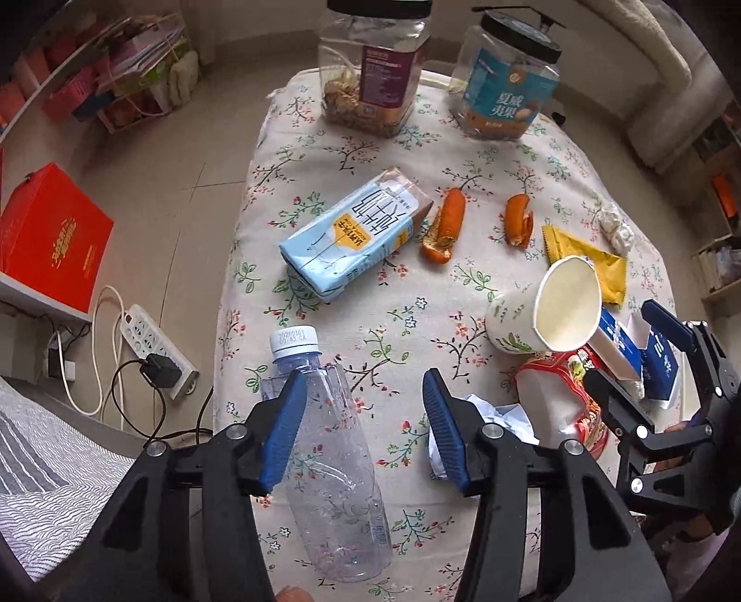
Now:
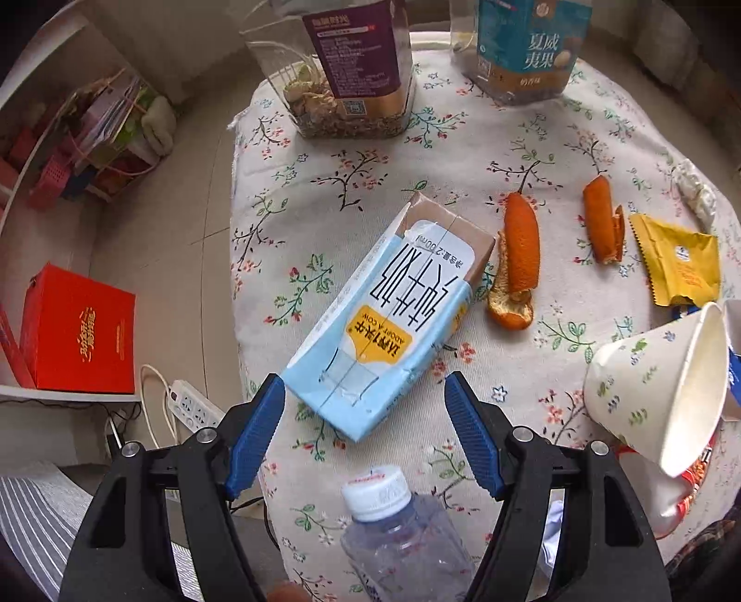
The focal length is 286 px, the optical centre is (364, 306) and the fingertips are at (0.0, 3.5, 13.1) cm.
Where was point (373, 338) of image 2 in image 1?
[347, 232]
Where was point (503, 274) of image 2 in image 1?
[435, 228]
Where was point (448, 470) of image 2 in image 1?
[377, 350]
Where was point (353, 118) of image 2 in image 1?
[365, 117]
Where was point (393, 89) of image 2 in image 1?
[397, 106]
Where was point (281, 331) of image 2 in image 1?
[279, 231]
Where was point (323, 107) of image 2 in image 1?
[348, 104]
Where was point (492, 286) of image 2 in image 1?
[426, 232]
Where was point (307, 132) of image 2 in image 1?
[330, 117]
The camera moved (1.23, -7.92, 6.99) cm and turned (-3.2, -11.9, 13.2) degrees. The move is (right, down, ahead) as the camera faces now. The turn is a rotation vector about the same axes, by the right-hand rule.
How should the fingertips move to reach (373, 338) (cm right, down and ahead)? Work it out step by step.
In image 1: (347, 232)
Lens distortion: small
Without the rotation = (347, 232) rotated by (3.2, 11.9, -13.2) degrees = (388, 214)
Parallax in y = 214 - 338 = -124 px
Pixels from centre = 214 - 306 = -92 px
Depth = (focal length * move down - pixels from centre * move ahead) / parallax = (286 * (-7.92) - (-92) * 6.99) / (-124) = (-2265.12 - (-643.08)) / (-124) = -1622.04 / (-124) = 13.1 cm
Right of the camera = (x - centre x) * depth / focal length = (373 - 364) * 13.1 / 286 = 0.4 cm
Down from the camera = (y - centre y) * depth / focal length = (338 - 306) * 13.1 / 286 = 1.5 cm
From the fingertips = (right, down, depth) - fingertips = (0.4, 1.5, 13.1) - (0.0, 3.5, 13.1) = (0.4, -2.0, 0.0) cm
Between the fingers? no
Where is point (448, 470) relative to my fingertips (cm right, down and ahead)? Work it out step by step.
In image 1: (377, 350)
Lens distortion: too large to triangulate
Depth ~ 13.7 cm
Right of the camera ~ 4.7 cm
Down from the camera ~ 9.2 cm
From the fingertips = (right, down, depth) - fingertips = (4.7, 9.2, 13.7) - (0.0, 3.5, 13.1) = (4.7, 5.7, 0.6) cm
Between the fingers? no
